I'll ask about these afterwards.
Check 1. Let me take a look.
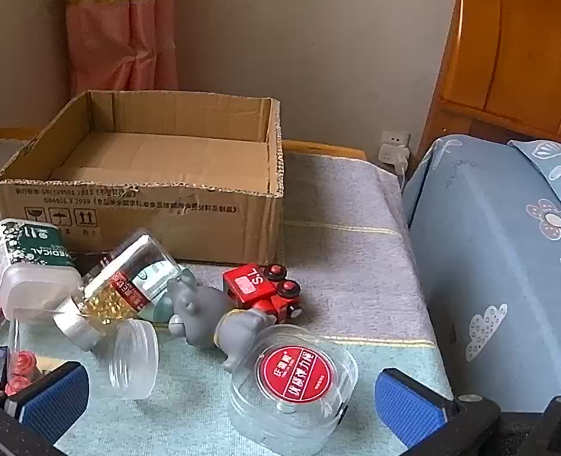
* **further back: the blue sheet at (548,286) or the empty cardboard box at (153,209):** The blue sheet
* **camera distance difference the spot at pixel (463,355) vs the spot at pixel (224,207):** 0.395 metres
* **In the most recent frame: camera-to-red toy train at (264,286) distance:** 0.344 metres
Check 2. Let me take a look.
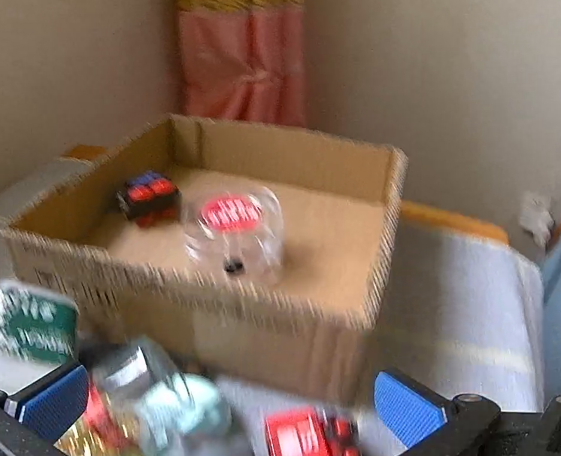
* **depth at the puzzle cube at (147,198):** 0.370 metres
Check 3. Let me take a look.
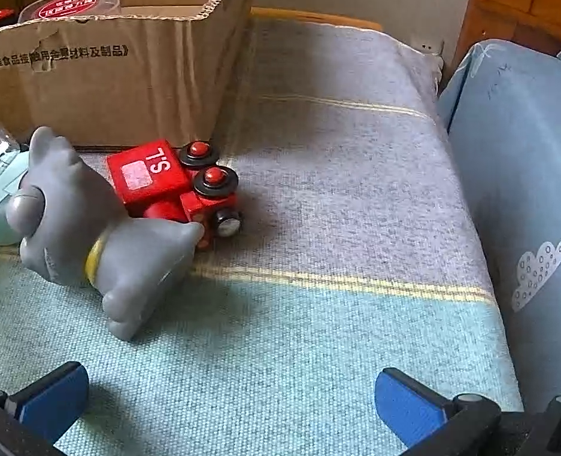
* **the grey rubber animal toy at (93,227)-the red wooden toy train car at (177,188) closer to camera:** The grey rubber animal toy
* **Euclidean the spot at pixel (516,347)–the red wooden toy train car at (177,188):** 0.545 metres
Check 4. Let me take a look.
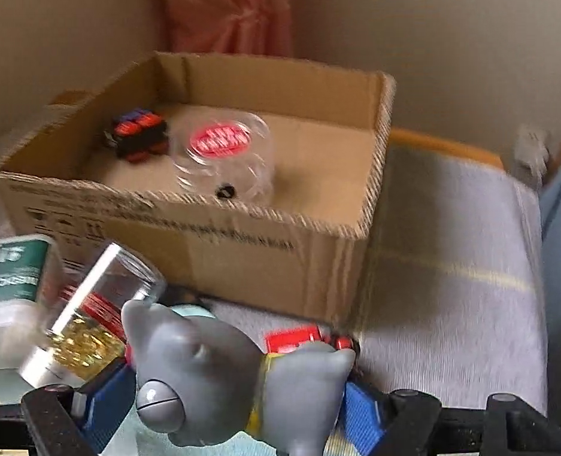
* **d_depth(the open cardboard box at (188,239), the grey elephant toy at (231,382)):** 0.134 metres
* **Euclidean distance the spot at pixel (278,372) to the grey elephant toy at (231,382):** 0.014 metres
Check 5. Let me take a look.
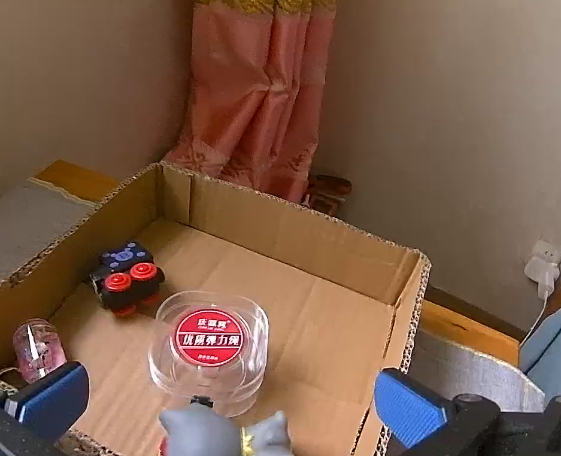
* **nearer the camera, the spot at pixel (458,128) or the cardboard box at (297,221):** The cardboard box at (297,221)
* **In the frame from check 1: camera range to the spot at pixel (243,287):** 0.341 metres
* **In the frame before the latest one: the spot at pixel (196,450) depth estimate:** 0.209 metres
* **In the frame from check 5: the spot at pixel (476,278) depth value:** 1.106 metres
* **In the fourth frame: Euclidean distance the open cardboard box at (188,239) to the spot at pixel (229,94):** 0.253 metres
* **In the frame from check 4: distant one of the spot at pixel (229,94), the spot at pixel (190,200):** The spot at pixel (229,94)
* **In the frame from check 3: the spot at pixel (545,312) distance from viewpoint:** 0.493 metres
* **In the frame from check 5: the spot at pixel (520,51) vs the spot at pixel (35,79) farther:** The spot at pixel (520,51)
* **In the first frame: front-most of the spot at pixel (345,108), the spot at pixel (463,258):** The spot at pixel (463,258)
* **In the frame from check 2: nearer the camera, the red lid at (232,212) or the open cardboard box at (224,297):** The open cardboard box
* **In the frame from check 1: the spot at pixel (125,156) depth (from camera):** 0.512 metres
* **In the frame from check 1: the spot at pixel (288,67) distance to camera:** 1.192 metres
